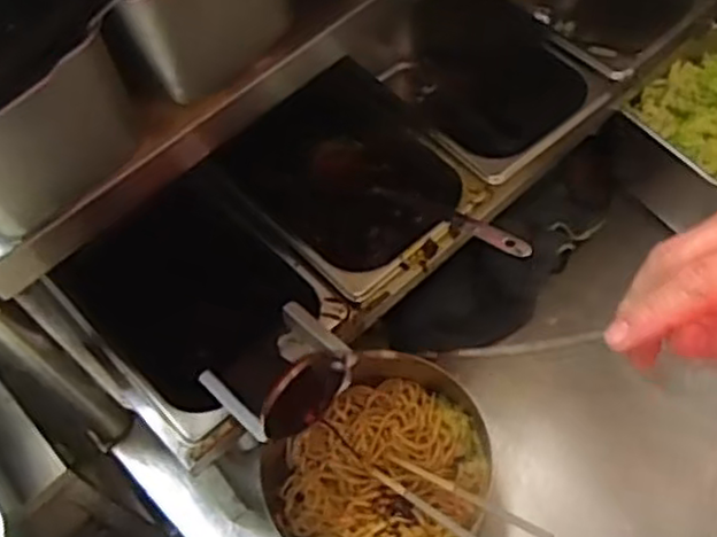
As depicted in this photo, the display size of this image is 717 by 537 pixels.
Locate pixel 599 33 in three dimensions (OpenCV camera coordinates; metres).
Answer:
(0.322, -0.311, 1.052)

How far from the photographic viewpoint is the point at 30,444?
2.883 feet

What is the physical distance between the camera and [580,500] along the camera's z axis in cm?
73.9

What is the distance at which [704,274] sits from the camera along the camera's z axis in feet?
1.174

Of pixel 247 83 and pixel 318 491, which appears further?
pixel 318 491

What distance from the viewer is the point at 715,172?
31.94 inches

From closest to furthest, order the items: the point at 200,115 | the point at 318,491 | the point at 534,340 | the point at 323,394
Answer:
the point at 323,394, the point at 200,115, the point at 318,491, the point at 534,340

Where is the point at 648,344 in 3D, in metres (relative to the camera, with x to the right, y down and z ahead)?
(0.138, 0.036, 0.369)

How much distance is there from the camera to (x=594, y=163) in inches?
37.01

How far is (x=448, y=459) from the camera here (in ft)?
2.369

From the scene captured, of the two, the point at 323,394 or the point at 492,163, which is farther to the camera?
the point at 492,163

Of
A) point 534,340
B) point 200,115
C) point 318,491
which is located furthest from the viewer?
point 534,340

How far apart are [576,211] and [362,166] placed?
0.832 feet

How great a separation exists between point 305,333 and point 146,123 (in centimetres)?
20.6

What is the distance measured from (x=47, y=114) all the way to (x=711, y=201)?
0.674 meters

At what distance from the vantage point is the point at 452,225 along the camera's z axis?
2.386ft

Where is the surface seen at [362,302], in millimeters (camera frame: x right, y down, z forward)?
(6, 30, 700)

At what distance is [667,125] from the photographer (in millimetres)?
834

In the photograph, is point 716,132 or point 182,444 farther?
point 716,132

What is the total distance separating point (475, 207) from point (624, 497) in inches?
12.23

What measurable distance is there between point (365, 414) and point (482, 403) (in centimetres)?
13.3

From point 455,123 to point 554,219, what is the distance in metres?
0.211

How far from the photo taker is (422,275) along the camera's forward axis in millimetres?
716
